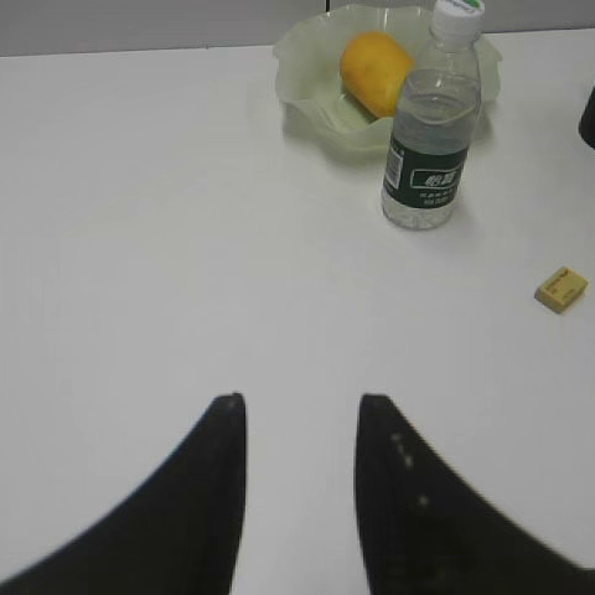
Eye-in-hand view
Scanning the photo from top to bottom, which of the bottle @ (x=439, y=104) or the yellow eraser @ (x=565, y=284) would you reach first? The bottle.
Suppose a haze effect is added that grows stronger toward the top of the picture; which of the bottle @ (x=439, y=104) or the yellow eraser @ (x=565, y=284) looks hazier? The bottle.
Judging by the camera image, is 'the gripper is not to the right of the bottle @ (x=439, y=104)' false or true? True.
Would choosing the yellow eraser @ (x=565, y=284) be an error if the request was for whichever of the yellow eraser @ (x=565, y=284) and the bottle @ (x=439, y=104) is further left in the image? Yes.
